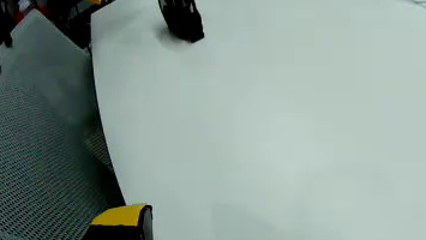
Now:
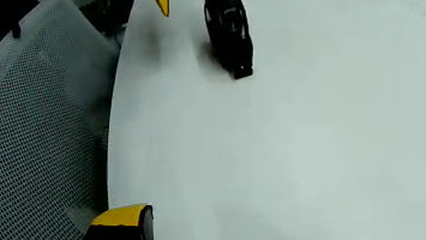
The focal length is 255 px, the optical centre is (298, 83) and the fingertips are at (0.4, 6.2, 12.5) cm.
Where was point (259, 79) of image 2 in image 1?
[210, 40]
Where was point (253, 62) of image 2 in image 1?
[203, 28]
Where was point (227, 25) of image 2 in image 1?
[178, 3]
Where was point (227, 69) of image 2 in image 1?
[183, 38]
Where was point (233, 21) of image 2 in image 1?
out of view
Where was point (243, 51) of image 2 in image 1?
[193, 21]
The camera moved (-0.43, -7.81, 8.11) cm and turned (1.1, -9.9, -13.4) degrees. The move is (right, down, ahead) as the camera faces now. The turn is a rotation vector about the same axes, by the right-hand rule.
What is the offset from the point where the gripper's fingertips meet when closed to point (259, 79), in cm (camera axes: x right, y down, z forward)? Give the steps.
In image 1: (210, 40)
Lens distortion: too large to triangulate
Depth by eye: about 30.6 cm
Right of the camera = (x - centre x) * depth / focal length = (259 - 298) * 30.6 / 255 = -4.7 cm
Down from the camera = (y - centre y) * depth / focal length = (79 - 83) * 30.6 / 255 = -0.5 cm
From the fingertips = (right, down, depth) - fingertips = (-4.7, -0.5, 30.6) - (0.4, 6.2, 12.5) = (-5.1, -6.7, 18.1) cm
Between the fingers? no
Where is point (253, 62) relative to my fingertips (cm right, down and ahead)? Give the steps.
In image 1: (203, 28)
Lens distortion: too large to triangulate
Depth by eye: about 32.9 cm
Right of the camera = (x - centre x) * depth / focal length = (253 - 298) * 32.9 / 255 = -5.8 cm
Down from the camera = (y - centre y) * depth / focal length = (62 - 83) * 32.9 / 255 = -2.7 cm
From the fingertips = (right, down, depth) - fingertips = (-5.8, -2.7, 32.9) - (0.4, 6.2, 12.5) = (-6.2, -8.9, 20.4) cm
Between the fingers? no
